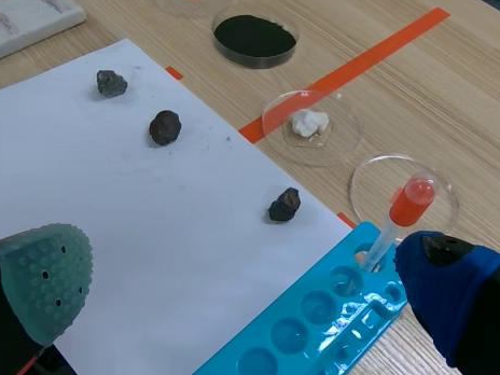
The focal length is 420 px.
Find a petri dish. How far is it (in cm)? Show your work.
Location: (329, 148)
Edge pixels: (262, 128), (360, 128)
Span in pixels = 360 - 262 = 98 px
Physical span: about 9.1 cm
Distance from the camera = focal length * physical span / span in pixels = 420 * 9.1 / 98 = 39.0 cm
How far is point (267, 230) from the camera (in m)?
0.324
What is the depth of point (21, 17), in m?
0.387
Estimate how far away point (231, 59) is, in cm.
41.3
